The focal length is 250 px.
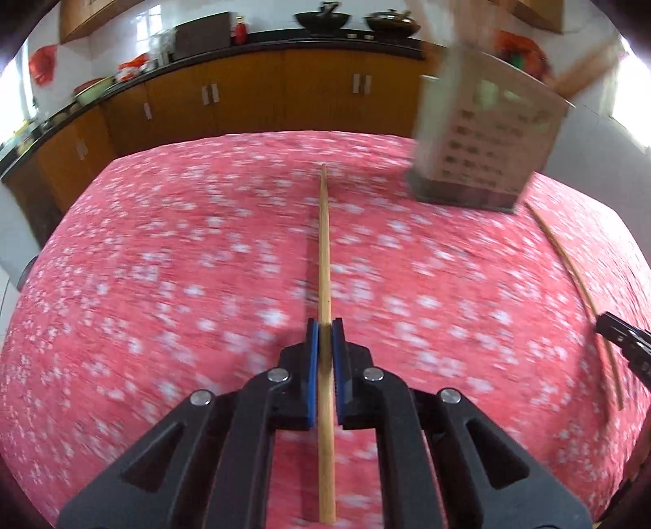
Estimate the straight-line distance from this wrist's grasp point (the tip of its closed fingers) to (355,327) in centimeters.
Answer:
1.7

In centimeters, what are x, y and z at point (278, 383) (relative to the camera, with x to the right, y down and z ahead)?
(-1.5, 3.8, 7.3)

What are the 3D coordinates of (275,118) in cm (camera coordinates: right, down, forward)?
(-25.4, -75.9, 111.1)

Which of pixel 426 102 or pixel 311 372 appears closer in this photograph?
pixel 311 372

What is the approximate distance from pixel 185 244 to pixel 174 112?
134.0 centimetres

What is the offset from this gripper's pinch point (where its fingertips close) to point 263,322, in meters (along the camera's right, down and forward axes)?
(-0.033, -0.004, 0.002)

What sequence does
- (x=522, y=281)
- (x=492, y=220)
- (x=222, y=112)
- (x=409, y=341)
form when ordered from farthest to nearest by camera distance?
(x=222, y=112), (x=492, y=220), (x=522, y=281), (x=409, y=341)

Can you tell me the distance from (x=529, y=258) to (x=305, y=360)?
0.21 m

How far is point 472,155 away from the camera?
16.6 cm

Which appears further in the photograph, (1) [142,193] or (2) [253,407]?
(1) [142,193]

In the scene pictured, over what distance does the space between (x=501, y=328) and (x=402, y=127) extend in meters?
1.36

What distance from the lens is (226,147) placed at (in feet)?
0.87

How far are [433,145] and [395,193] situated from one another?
0.06 meters

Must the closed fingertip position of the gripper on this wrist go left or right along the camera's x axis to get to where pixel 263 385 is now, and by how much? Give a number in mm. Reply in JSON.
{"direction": "left", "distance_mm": 19}

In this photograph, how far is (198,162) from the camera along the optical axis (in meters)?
0.24

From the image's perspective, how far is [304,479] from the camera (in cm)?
8.1

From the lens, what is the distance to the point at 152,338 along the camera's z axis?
11.9cm

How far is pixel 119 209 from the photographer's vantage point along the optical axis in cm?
19.6

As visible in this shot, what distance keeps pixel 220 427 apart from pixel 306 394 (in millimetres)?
30

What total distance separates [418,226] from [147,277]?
8.17 inches

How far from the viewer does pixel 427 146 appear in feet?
0.59

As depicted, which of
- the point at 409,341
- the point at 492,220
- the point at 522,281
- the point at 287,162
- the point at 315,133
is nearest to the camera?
the point at 409,341

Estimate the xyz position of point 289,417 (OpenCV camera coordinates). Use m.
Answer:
(-0.010, 0.045, 0.064)

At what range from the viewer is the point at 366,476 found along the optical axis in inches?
3.24

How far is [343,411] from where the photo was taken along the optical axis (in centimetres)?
6.7

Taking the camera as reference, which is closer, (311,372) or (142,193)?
(311,372)

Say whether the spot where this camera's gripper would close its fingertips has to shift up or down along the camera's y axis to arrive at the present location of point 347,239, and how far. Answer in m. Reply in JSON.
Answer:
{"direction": "up", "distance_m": 0.053}
